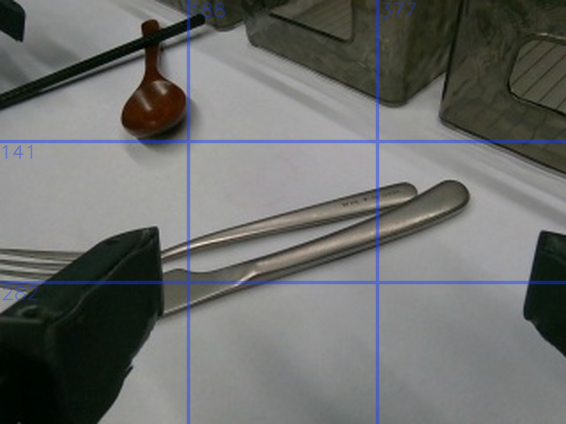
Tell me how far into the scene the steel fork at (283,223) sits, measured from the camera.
Estimated at 18.4 centimeters.
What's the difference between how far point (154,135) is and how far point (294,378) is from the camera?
About 10.9 centimeters.
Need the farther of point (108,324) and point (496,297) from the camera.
I'd go with point (496,297).
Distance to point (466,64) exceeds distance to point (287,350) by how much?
By about 4.3 centimeters.
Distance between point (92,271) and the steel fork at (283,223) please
approx 12.2 centimeters
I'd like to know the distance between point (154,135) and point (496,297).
About 21.0 centimeters, straight-line.
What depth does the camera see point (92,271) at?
Maybe 6.6 centimeters.
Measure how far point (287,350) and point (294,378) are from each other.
1.1 centimeters or so.
